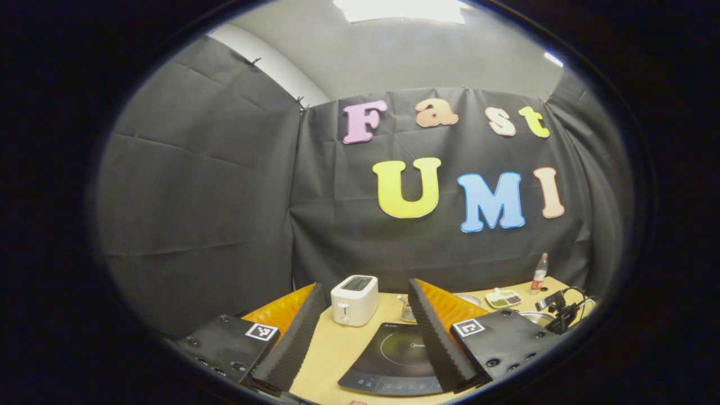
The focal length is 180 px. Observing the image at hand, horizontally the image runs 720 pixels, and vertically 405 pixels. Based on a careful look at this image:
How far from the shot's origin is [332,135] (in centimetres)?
108.4

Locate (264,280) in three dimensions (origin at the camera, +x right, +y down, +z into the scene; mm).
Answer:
(-472, 425, 713)

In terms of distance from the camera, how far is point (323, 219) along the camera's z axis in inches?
38.69

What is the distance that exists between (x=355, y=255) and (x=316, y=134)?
91.7 cm

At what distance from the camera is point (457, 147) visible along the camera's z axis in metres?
0.833

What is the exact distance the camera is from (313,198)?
3.309 ft

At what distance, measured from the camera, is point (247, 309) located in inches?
21.97

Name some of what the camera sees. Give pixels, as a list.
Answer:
- cooktop (394, 360)

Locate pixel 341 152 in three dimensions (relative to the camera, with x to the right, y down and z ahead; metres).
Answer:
(-0.118, -0.349, 1.039)

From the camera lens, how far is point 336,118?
110.1 cm

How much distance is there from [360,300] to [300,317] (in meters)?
0.524

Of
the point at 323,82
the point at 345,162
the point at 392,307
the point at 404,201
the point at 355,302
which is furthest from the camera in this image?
the point at 323,82

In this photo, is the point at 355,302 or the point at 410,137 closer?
the point at 355,302

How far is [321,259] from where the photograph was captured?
0.968 meters

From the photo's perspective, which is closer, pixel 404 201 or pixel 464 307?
pixel 464 307

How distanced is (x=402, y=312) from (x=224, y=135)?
1135 mm

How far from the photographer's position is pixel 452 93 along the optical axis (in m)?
0.868

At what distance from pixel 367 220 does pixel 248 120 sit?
34.84 inches
